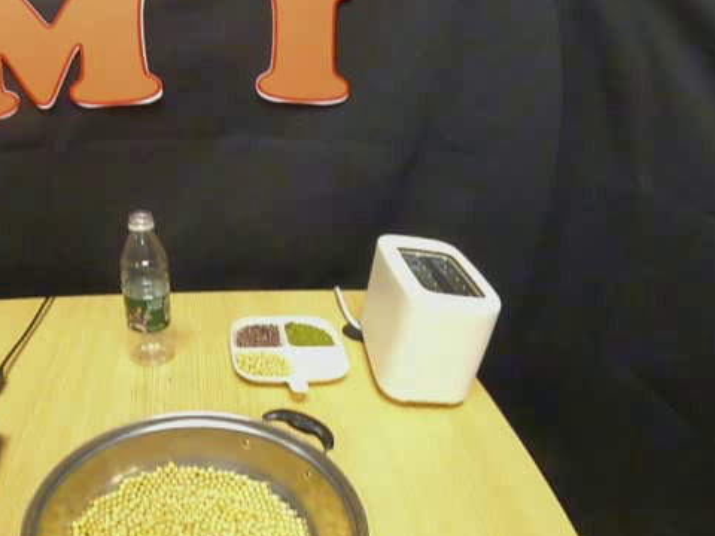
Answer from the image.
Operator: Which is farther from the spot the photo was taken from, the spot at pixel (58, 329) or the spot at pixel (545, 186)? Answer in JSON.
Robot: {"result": "spot at pixel (545, 186)"}
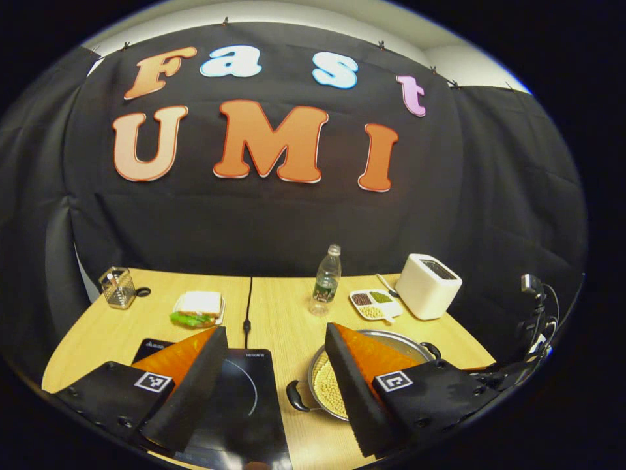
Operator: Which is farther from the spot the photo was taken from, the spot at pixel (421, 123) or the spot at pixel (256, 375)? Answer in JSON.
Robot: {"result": "spot at pixel (421, 123)"}
